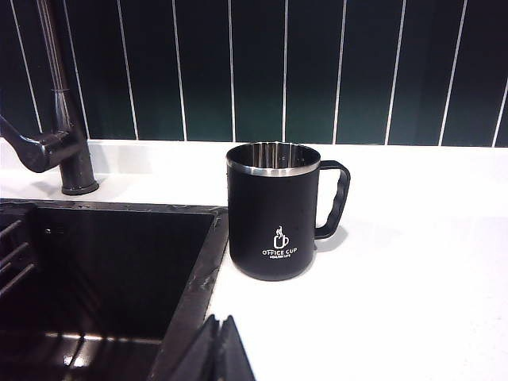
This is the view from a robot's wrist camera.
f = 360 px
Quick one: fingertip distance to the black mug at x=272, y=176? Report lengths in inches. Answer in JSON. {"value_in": 7.8}
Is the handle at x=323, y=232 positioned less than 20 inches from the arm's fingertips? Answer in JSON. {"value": true}
